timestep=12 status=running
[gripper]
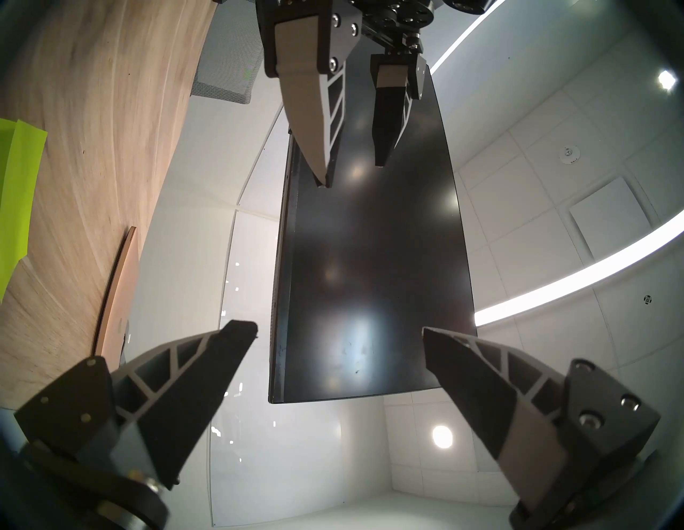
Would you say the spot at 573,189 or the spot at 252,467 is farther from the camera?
The spot at 252,467.
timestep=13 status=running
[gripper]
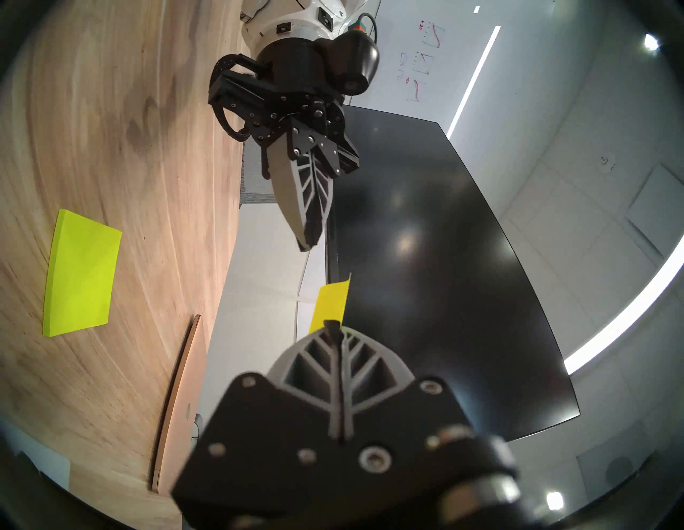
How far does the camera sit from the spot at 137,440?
~245 millimetres.
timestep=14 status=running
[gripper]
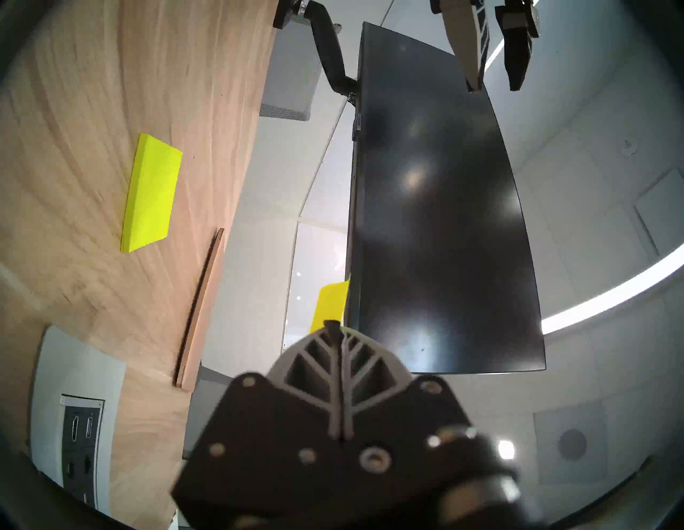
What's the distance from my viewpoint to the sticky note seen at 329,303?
~157 millimetres.
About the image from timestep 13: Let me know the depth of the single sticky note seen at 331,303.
~161 millimetres.
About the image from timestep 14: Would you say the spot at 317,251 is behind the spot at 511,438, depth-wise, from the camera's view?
Yep.
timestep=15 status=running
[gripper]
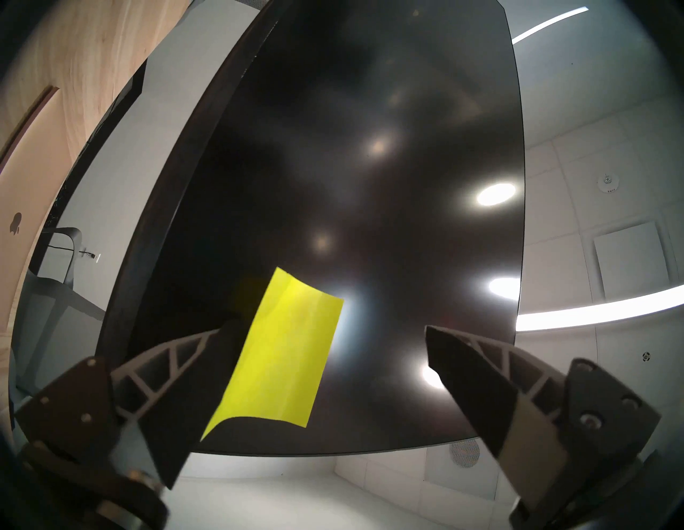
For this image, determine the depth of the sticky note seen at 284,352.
~135 millimetres.
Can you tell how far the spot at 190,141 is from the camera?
~123 millimetres.
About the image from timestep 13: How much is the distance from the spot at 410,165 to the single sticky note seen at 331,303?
~507 millimetres.
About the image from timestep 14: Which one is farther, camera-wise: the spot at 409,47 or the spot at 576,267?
The spot at 576,267.
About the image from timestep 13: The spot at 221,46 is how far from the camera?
~343 millimetres.
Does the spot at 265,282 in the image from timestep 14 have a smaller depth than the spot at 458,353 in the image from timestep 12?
Nope.
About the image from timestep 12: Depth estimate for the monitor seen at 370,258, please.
~380 millimetres.
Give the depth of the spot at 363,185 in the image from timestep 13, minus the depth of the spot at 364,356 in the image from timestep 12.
165 millimetres.
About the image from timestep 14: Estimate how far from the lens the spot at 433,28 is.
~1464 millimetres.
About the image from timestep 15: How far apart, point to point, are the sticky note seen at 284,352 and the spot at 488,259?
~225 millimetres.
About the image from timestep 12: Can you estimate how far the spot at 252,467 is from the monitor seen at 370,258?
~2418 millimetres.
